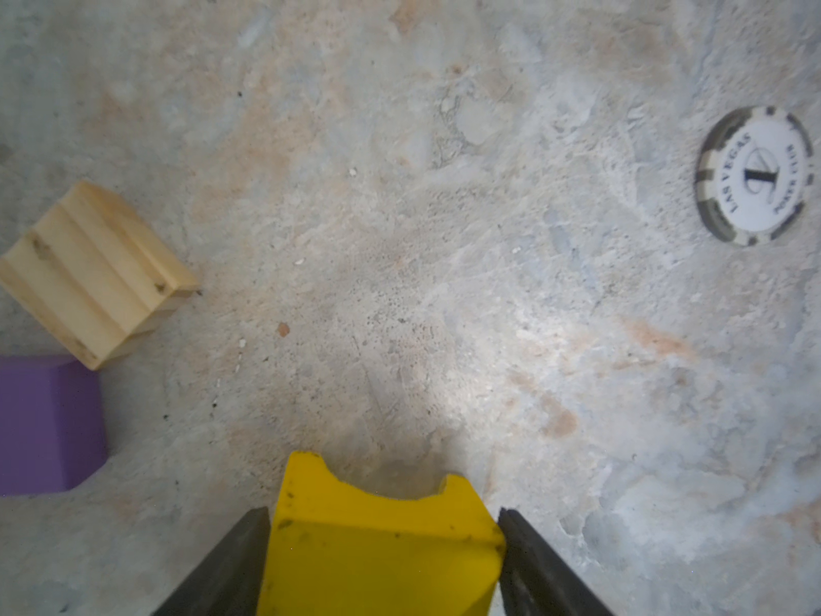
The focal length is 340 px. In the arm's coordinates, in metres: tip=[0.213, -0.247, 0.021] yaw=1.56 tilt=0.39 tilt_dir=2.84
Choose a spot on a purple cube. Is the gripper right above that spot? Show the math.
Purple cube: at (16, 426)
Where the gripper would land: (376, 528)
Gap right in the picture ≈ -0.086 m
Gap up in the picture ≈ 0.031 m
Picture right, in the arm's axes = (cos(yaw), sin(yaw)) = (cos(1.56), sin(1.56)) = (0.011, 1.000)
Picture up, in the arm's axes = (-sin(yaw), cos(yaw)) = (-1.000, 0.011)
Move = gap right × picture right + gap up × picture up = -0.086 × (0.011, 1.000) + 0.031 × (-1.000, 0.011) = (-0.032, -0.086) m
New position = tip + move = (0.213, -0.247) + (-0.032, -0.086) = (0.181, -0.333) m
Length of the move = √((-0.032)² + (-0.086)²) = 0.092 m
Lined up (within 0.02 m)? 0.092 ≥ 0.02, so no
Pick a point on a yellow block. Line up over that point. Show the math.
Yellow block: at (384, 544)
Where the gripper would land: (376, 528)
Gap right in the picture ≈ 0.000 m
Gap up in the picture ≈ 0.008 m, after correcting for the viewing angle (in raw pixels, the point is below the landing spot)
Picture right, in the arm's axes = (cos(yaw), sin(yaw)) = (cos(1.56), sin(1.56)) = (0.011, 1.000)
Picture up, in the arm's axes = (-sin(yaw), cos(yaw)) = (-1.000, 0.011)
Move = gap right × picture right + gap up × picture up = 0.000 × (0.011, 1.000) + 0.008 × (-1.000, 0.011) = (-0.008, 0.000) m
New position = tip + move = (0.213, -0.247) + (-0.008, 0.000) = (0.205, -0.247) m
Length of the move = √((-0.008)² + 0.000²) = 0.008 m
Lined up to begin with (within 0.02 m)? 0.008 < 0.02, so yes
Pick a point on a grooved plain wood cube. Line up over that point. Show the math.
Grooved plain wood cube: at (90, 272)
Where the gripper would land: (376, 528)
Gap right in the picture ≈ -0.067 m
Gap up in the picture ≈ 0.064 m
Picture right, in the arm's axes = (cos(yaw), sin(yaw)) = (cos(1.56), sin(1.56)) = (0.011, 1.000)
Picture up, in the arm's axes = (-sin(yaw), cos(yaw)) = (-1.000, 0.011)
Move = gap right × picture right + gap up × picture up = -0.067 × (0.011, 1.000) + 0.064 × (-1.000, 0.011) = (-0.065, -0.066) m
New position = tip + move = (0.213, -0.247) + (-0.065, -0.066) = (0.148, -0.313) m
Length of the move = √((-0.065)² + (-0.066)²) = 0.093 m
Lined up to begin with (within 0.02 m)? 0.093 ≥ 0.02, so no
